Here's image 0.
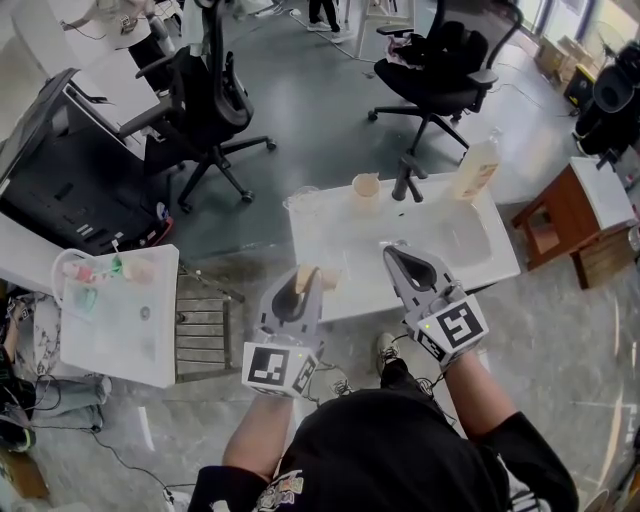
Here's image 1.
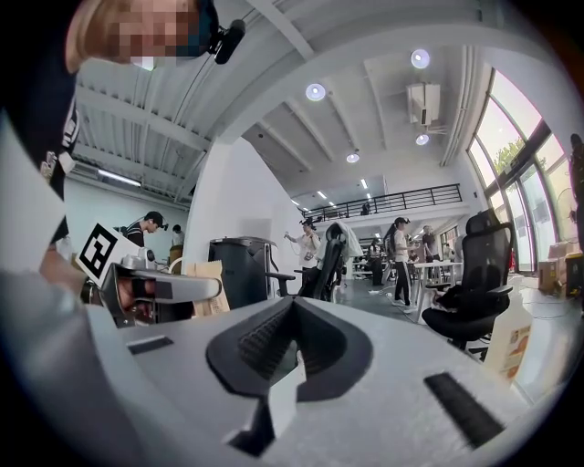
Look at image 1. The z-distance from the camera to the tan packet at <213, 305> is 14 centimeters.
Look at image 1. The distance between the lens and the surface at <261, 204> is 309 centimeters.
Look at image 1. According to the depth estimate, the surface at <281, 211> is 257 centimeters from the camera.
